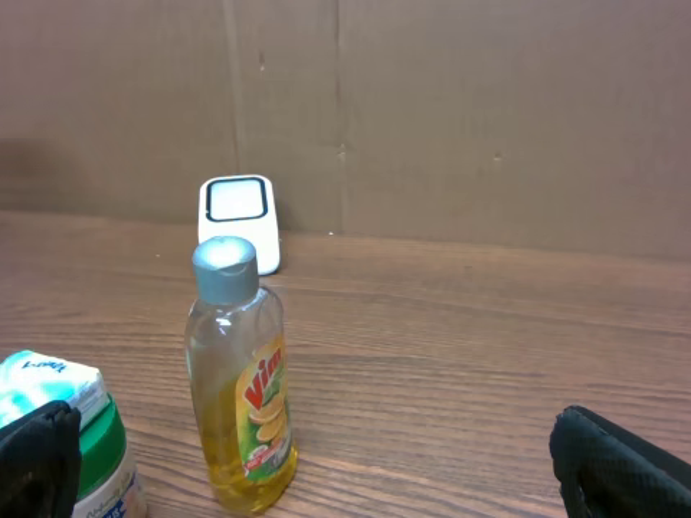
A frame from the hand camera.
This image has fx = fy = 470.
Operator: What's the 3D distance the cardboard wall @ x=521, y=115 to the spot at x=92, y=495 (mm)? No need to be exact. Digits only.
Robot: 537
Operator: What's the 3D distance the spot at x=0, y=28 to the spot at x=45, y=222 (mm)? No need to be exact. Digits only.
Robot: 285
Operator: What's the 3D distance the spot at x=472, y=39 to the spot at x=690, y=405 (mm)? No need to be exact. Digits only.
Robot: 407
